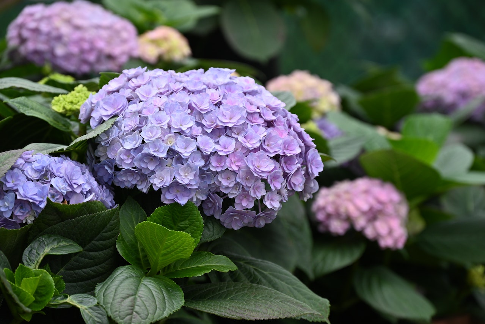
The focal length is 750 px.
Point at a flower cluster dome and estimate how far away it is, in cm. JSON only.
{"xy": [203, 143], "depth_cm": 60.7}
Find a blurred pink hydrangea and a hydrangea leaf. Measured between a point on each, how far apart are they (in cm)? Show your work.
Blurred pink hydrangea: at (363, 211), depth ≈ 95.6 cm
Hydrangea leaf: at (243, 301), depth ≈ 60.3 cm
Difference across the image ≈ 16.0 cm
Depth difference = 95.6 − 60.3 = 35.3 cm
Distance = √(difference across the image² + depth difference²) = √(16.0² + 35.3²) = 38.8 cm
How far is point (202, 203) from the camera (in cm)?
62.8
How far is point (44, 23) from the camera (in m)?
0.968
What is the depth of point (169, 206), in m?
0.610
